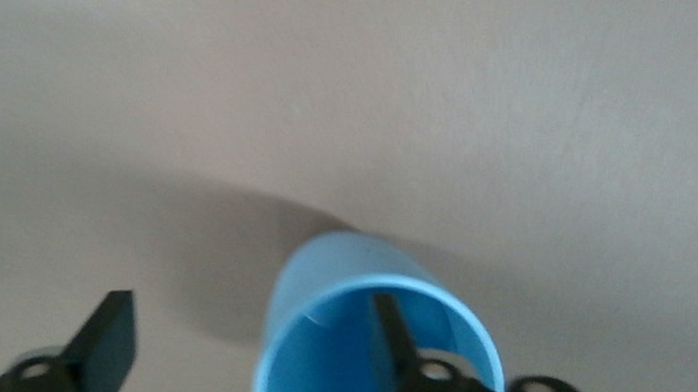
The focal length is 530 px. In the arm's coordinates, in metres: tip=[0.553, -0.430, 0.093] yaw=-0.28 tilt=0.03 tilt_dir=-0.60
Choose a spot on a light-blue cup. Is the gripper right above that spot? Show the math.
Light-blue cup: pixel (313, 391)
Where the gripper would land: (257, 250)
Offset right in the picture ≈ 0.021 m
Offset up in the picture ≈ -0.038 m
Picture right, in the arm's axes = (cos(yaw), sin(yaw)) = (cos(-0.28), sin(-0.28)) = (0.961, -0.276)
Picture up, in the arm's axes = (-sin(yaw), cos(yaw)) = (0.276, 0.961)
Move = offset right · picture right + offset up · picture up = 0.021 · (0.961, -0.276) + (-0.038) · (0.276, 0.961) = (0.010, -0.042) m
New position = tip + move = (0.553, -0.430) + (0.010, -0.042) = (0.563, -0.472) m
Length of the move = √(0.010² + (-0.042)²) = 0.043 m
Lined up (within 0.02 m)? 0.043 ≥ 0.02, so no
